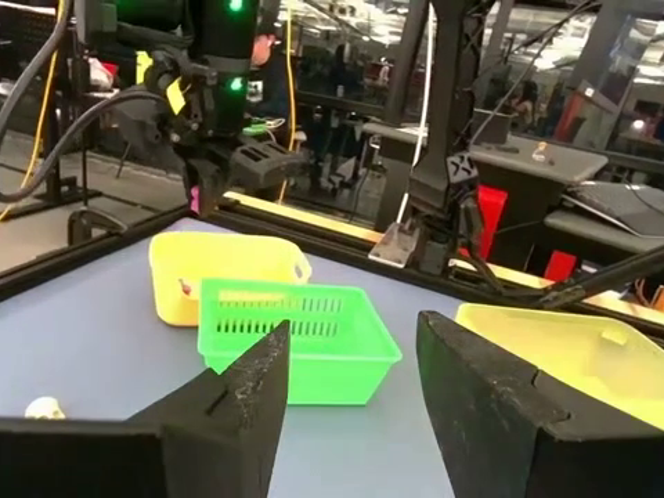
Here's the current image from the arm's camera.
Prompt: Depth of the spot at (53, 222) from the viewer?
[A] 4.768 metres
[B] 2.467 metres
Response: [B]

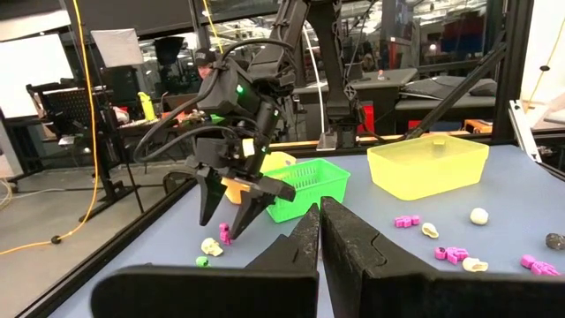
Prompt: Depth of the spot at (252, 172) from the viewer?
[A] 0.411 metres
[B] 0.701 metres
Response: [A]

